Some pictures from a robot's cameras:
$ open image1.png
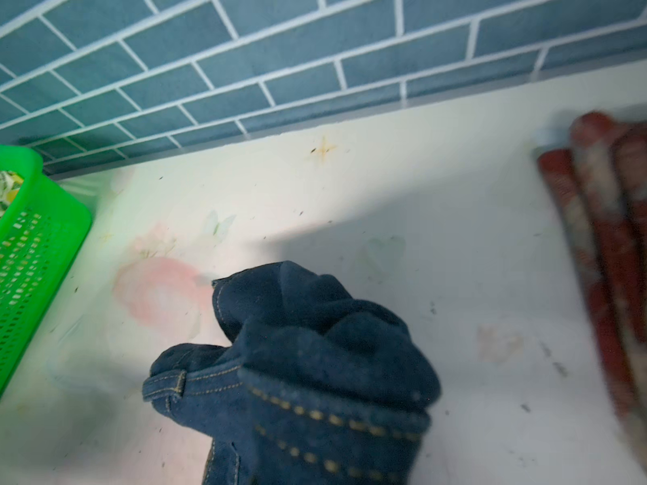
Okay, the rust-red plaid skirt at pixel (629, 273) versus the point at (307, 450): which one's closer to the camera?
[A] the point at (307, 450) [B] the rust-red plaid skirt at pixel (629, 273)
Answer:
A
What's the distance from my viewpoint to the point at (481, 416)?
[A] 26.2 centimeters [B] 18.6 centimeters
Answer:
B
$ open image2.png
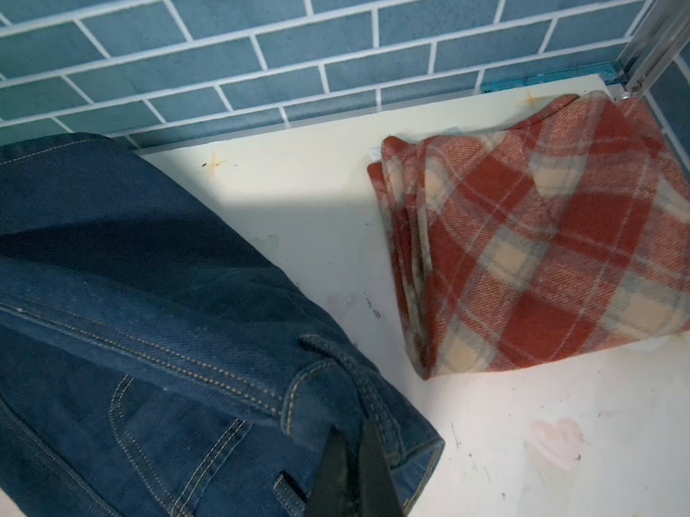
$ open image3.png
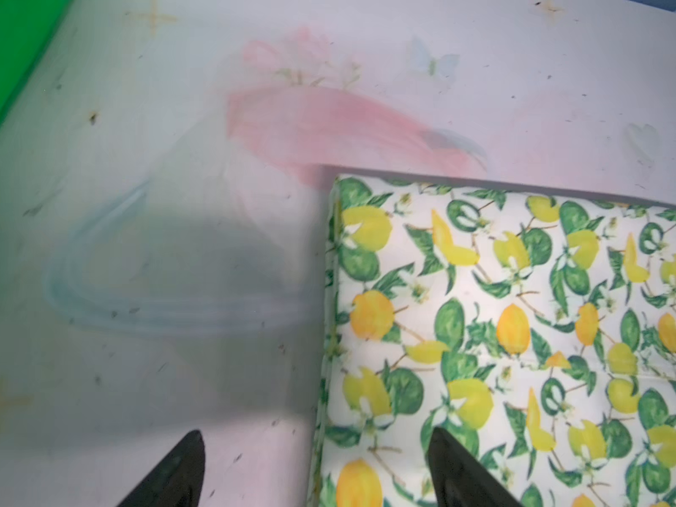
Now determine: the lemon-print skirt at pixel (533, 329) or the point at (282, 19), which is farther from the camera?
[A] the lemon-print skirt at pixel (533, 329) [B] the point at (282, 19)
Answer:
B
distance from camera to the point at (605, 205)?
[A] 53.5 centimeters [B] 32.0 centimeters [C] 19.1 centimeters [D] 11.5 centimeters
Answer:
C
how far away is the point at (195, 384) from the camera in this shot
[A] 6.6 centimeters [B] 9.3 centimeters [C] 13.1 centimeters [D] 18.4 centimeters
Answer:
C
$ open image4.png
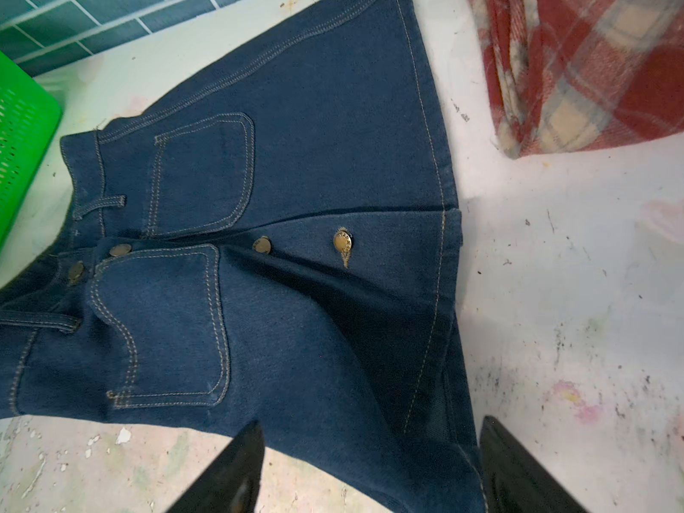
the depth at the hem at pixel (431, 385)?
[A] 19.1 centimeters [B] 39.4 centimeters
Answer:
A
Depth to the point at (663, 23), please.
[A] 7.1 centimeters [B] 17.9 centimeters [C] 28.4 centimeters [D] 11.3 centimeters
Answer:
B
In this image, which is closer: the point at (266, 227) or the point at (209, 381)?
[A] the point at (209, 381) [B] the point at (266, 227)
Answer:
A
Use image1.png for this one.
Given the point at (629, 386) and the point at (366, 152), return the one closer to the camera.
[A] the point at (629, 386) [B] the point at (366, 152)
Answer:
A
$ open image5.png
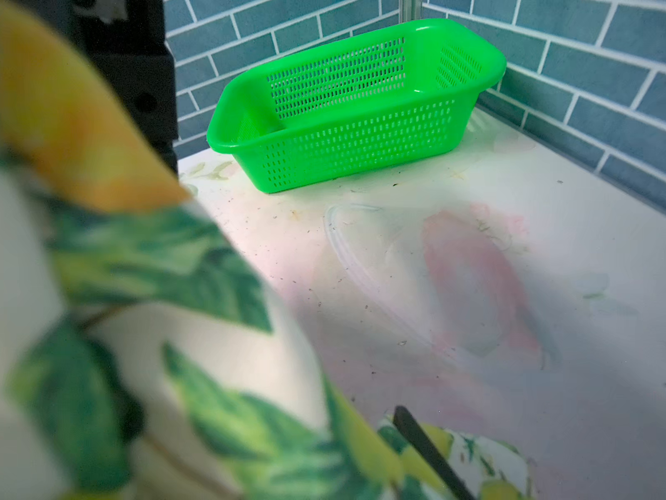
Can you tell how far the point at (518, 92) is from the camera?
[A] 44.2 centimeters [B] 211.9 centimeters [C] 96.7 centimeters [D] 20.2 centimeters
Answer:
A
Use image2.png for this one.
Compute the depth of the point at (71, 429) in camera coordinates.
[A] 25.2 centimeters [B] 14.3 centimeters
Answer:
A
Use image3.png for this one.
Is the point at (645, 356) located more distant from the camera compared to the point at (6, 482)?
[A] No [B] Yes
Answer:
B
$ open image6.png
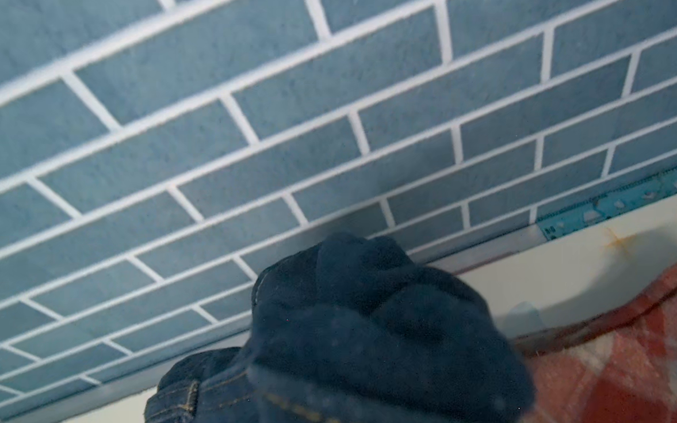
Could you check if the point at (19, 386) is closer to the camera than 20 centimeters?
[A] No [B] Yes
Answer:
A
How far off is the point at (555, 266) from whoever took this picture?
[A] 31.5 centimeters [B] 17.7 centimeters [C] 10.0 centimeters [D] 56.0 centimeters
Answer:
A
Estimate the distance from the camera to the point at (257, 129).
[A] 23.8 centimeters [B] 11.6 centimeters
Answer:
A
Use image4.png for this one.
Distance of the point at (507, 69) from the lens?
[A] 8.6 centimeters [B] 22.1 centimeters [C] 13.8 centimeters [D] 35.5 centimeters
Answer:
B
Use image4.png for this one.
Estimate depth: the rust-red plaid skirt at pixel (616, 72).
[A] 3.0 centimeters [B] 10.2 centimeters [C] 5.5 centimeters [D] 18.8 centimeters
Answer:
D
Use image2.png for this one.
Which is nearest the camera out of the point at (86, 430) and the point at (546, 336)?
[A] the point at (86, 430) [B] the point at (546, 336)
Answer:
B
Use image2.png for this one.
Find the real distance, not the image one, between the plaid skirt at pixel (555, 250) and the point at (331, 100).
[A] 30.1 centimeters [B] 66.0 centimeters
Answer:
A
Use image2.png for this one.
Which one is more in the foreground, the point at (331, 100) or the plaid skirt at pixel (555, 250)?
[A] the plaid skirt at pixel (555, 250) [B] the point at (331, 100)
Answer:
A
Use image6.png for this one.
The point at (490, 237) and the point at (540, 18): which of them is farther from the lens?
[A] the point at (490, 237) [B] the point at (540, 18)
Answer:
A
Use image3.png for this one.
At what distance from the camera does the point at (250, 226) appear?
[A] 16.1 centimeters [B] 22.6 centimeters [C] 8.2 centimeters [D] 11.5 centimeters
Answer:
A
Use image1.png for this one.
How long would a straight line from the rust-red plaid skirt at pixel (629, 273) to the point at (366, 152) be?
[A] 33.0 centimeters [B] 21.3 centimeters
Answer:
B
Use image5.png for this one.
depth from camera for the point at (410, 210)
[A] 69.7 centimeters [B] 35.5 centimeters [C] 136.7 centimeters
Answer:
B
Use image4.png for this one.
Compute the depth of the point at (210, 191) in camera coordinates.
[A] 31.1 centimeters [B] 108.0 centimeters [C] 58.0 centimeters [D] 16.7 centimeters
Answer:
A
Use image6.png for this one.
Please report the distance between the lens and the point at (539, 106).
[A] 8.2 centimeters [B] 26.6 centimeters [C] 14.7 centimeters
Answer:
B
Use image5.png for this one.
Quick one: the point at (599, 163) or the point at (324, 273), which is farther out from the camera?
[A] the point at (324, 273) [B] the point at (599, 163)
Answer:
B
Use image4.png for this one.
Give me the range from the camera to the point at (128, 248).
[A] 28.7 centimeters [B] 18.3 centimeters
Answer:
A
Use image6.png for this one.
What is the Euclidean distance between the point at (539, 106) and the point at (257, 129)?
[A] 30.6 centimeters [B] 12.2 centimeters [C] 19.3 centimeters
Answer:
C
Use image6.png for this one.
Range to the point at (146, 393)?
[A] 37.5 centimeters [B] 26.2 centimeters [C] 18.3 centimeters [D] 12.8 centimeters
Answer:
A
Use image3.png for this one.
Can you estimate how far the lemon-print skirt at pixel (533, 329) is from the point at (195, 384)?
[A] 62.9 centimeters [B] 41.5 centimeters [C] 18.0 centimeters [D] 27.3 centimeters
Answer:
C
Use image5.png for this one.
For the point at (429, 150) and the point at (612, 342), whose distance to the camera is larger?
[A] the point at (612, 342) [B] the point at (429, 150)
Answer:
B
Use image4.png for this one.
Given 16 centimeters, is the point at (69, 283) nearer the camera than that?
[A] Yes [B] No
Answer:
B
